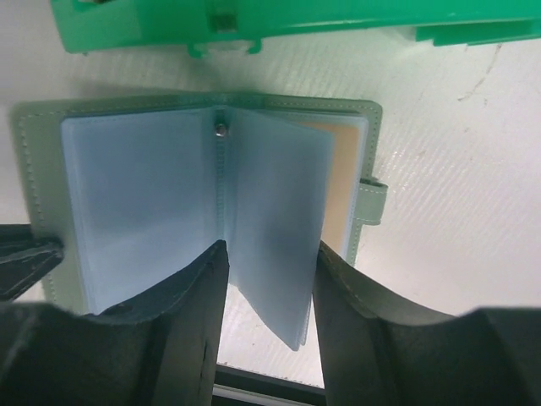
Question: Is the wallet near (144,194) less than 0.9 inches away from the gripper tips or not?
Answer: no

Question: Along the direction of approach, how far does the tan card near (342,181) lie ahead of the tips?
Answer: 1.2 inches

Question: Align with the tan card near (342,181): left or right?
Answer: right

